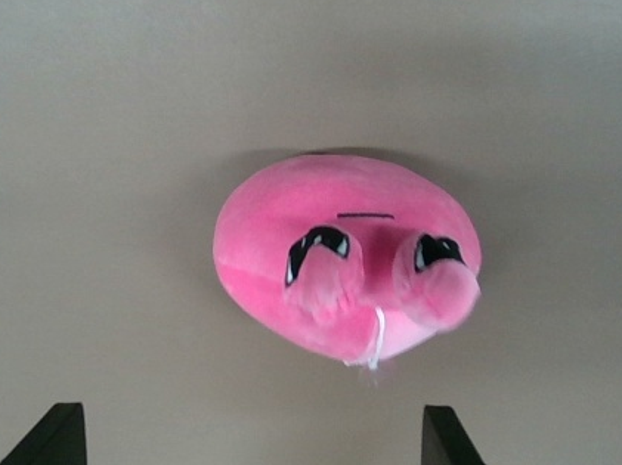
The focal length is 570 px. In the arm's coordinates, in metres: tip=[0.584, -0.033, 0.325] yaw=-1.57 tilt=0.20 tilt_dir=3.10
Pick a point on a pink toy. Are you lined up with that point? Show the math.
Pink toy: pixel (346, 253)
Spot straight below the gripper: (275, 229)
Error right in the picture ~ 0.039 m
Error up in the picture ~ 0.006 m (measured in the arm's xy plane; from this camera angle, the point appears below the landing spot)
Picture right, in the arm's axes = (cos(yaw), sin(yaw)) = (cos(-1.57), sin(-1.57)) = (0.001, -1.000)
Picture up, in the arm's axes = (-sin(yaw), cos(yaw)) = (1.000, 0.001)
Move = error right * picture right + error up * picture up = 0.039 * (0.001, -1.000) + 0.006 * (1.000, 0.001) = (0.006, -0.039) m
Target = tip + move = (0.584, -0.033) + (0.006, -0.039) = (0.590, -0.072) m
Distance to move = sqrt(0.006**2 + (-0.039)**2) = 0.039 m
Lined up (within 0.02 m)? 0.039 >= 0.02, so no
